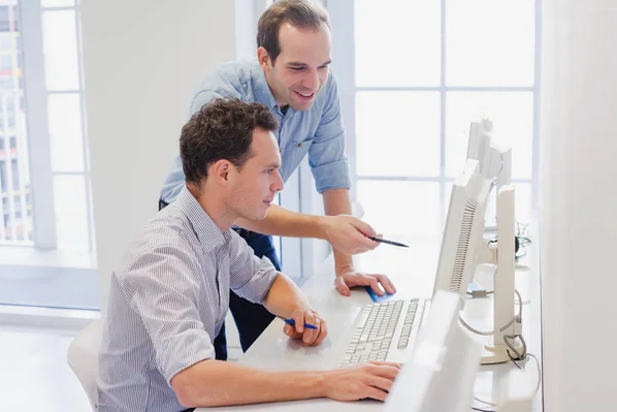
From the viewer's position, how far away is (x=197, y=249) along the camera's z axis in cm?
160

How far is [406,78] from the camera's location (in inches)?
131

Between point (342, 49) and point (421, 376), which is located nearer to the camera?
point (421, 376)

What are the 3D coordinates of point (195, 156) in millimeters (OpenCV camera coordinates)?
(-247, -108, 1624)

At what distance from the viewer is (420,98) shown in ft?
10.9

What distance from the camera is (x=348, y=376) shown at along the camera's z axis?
1.32 m

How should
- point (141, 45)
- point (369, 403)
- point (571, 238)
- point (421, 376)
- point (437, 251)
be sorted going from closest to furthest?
point (421, 376), point (571, 238), point (369, 403), point (437, 251), point (141, 45)

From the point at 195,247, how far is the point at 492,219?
1.40 m

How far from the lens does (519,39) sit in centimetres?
318

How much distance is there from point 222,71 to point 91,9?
138 centimetres

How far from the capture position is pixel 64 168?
3988mm

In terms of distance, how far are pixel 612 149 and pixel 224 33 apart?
9.24 ft

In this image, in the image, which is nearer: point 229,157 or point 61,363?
point 229,157

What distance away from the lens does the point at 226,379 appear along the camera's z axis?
1.30m

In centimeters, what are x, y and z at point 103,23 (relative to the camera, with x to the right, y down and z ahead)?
(-87, -78, 316)

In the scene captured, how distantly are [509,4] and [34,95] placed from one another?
95.0 inches

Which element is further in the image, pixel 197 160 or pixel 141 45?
pixel 141 45

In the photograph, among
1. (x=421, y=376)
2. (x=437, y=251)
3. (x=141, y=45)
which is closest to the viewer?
(x=421, y=376)

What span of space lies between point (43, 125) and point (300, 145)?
216cm

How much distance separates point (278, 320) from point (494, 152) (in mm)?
704

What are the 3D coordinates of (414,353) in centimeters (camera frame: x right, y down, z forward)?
(8, 11, 55)

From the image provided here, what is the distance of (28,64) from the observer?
385cm

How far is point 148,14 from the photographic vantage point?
3.10m
